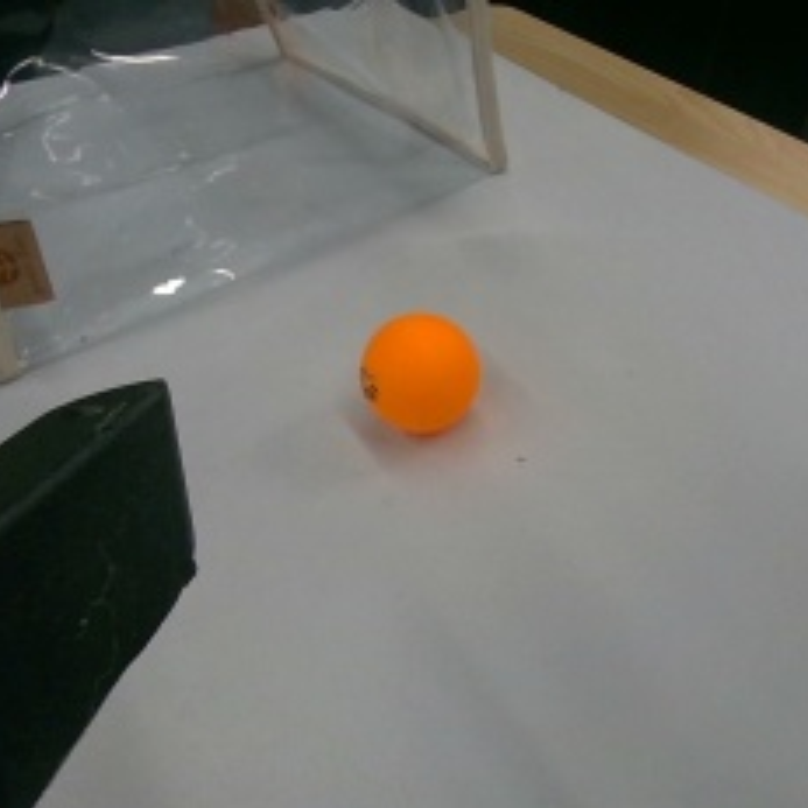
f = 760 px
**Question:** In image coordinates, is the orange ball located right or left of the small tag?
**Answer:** right

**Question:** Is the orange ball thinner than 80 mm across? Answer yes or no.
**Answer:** Yes.

